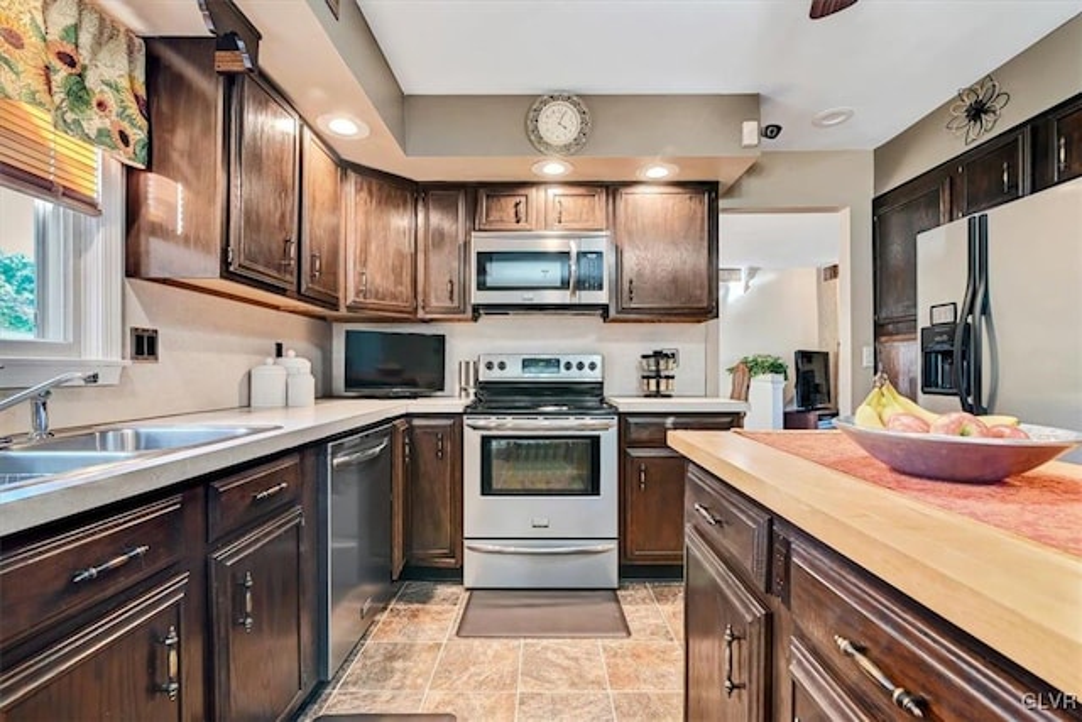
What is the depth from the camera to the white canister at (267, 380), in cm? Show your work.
Edge pixels: (268, 357), (268, 408)
Real span across the view ≈ 22.8 cm
Span in the image = 408 - 357 = 51 px
Focal length ≈ 510 px
Distance from the camera = focal length × real span / span in the image = 510 × 22.8 / 51 = 228.0 cm
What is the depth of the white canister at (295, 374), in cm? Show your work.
Edge pixels: (289, 348), (304, 406)
Real span across the view ≈ 27.8 cm
Span in the image = √((304 - 289)² + (406 - 348)²) = 60 px
Distance from the camera = focal length × real span / span in the image = 510 × 27.8 / 60 = 236.3 cm
